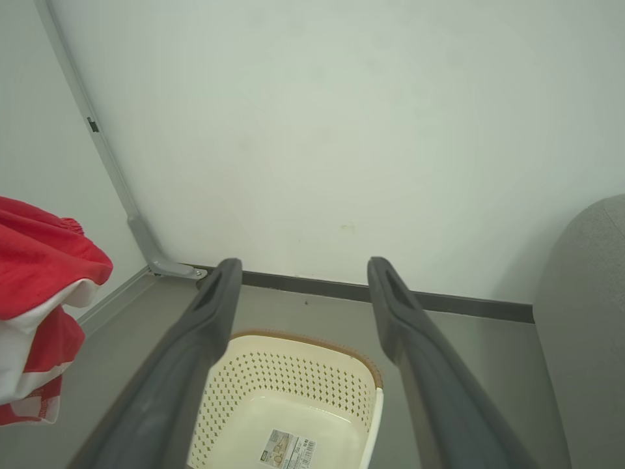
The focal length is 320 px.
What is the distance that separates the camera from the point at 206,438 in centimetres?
50.2

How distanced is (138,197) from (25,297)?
0.795 meters

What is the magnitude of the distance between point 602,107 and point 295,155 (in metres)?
0.500

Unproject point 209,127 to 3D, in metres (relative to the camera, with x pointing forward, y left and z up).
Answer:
(0.721, 0.223, 0.232)

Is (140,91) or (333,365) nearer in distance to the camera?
(333,365)

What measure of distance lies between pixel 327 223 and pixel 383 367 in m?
0.324

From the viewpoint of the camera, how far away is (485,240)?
0.604 metres

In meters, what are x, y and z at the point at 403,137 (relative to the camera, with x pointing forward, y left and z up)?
(0.575, -0.159, 0.170)

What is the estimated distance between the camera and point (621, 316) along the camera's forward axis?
0.979 feet

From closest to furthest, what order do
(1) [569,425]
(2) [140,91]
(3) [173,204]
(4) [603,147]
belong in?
(1) [569,425] < (4) [603,147] < (2) [140,91] < (3) [173,204]

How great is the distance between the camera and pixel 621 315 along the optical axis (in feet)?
0.981

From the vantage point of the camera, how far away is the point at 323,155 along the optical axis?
65.1cm

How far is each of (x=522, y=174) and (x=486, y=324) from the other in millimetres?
318

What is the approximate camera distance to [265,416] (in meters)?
0.562

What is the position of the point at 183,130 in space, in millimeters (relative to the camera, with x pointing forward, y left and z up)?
(752, 293, 235)

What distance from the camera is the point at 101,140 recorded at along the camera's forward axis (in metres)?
0.840

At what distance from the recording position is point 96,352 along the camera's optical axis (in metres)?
0.785

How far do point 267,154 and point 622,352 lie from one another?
2.084 feet

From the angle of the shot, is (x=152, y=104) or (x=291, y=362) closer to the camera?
(x=291, y=362)

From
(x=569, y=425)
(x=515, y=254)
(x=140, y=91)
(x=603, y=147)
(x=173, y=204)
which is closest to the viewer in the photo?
(x=569, y=425)

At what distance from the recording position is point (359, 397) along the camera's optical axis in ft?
1.665

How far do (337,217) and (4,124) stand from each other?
2.335ft

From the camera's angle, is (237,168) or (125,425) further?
(237,168)
